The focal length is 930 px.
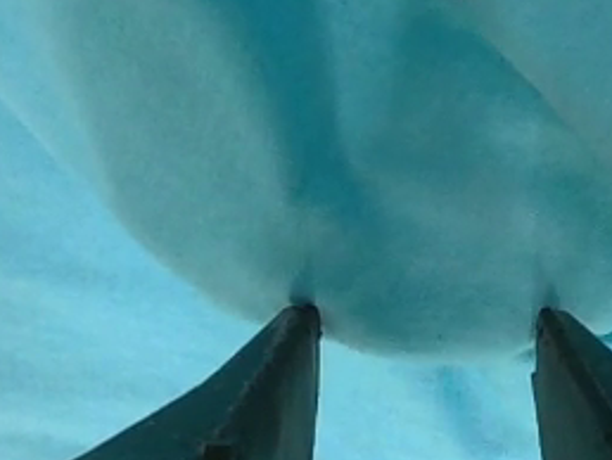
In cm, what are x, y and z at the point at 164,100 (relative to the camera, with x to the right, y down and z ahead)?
(-2.1, -1.9, 14.2)

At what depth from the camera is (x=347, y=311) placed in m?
0.163

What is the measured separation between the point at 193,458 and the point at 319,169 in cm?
7.0

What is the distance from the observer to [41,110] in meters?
0.157

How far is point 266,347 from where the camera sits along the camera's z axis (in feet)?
0.417

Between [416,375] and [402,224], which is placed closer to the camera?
[402,224]

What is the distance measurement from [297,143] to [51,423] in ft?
0.382

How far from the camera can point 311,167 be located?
0.150m

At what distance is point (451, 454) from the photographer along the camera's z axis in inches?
8.28

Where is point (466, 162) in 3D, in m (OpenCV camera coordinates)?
(0.026, -0.011, 0.147)

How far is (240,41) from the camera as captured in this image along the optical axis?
13.7cm

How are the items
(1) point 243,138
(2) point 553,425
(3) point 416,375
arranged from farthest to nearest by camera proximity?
(3) point 416,375 > (1) point 243,138 > (2) point 553,425

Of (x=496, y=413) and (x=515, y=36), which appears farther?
(x=496, y=413)

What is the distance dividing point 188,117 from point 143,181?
0.015m

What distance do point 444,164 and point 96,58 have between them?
5.5cm

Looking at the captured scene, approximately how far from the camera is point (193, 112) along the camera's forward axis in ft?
0.469

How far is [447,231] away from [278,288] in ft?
0.103

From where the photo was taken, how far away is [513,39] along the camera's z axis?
0.409 ft

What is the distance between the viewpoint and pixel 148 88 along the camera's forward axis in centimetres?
14.1

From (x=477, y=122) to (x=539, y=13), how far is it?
26 millimetres

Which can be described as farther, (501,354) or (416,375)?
(416,375)

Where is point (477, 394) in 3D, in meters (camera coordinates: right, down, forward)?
(0.037, 0.035, 0.196)

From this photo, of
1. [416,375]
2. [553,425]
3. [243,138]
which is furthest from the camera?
[416,375]
